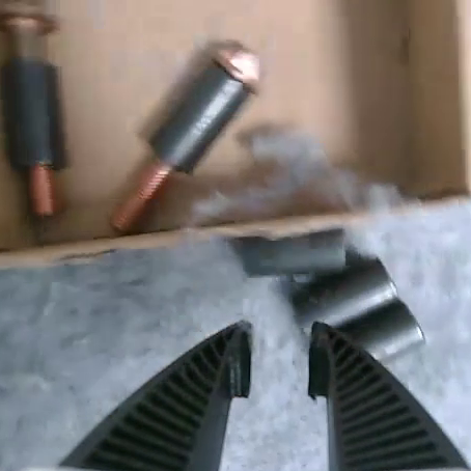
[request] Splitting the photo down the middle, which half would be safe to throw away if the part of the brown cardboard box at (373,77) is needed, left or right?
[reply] left
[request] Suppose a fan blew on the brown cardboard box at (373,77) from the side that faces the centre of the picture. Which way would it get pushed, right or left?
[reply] right
